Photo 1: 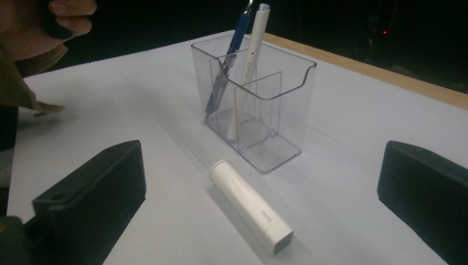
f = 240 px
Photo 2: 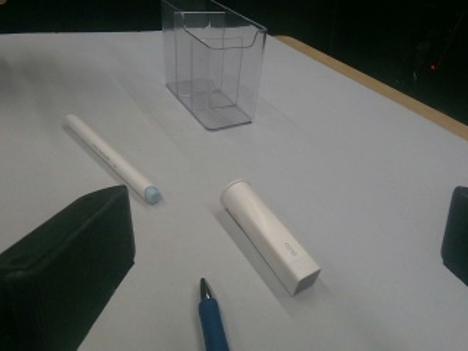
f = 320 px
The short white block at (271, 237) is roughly 2.3 cm across.
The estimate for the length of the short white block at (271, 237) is 8.9 cm.
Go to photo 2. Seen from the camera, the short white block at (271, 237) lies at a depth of 20.5 cm.
